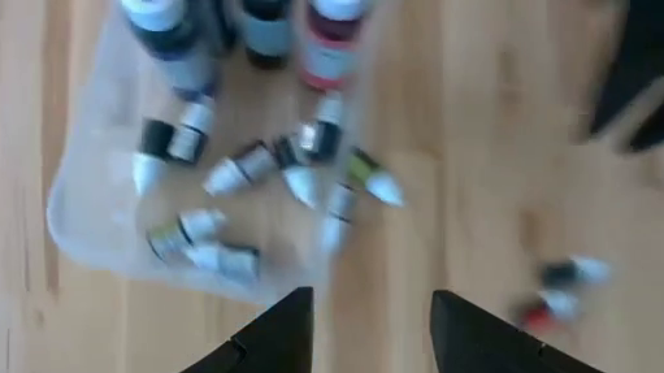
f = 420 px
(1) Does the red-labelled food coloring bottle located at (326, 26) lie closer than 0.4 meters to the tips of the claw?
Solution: yep
